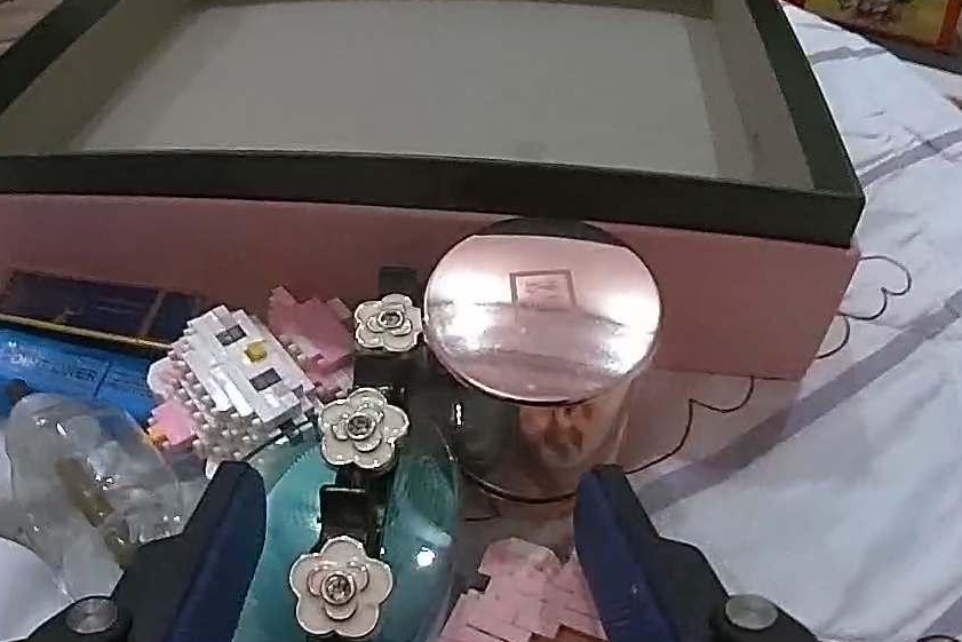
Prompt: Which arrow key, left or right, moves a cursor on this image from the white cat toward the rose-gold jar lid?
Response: right

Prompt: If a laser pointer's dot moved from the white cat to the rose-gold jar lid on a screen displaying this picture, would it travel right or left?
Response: right

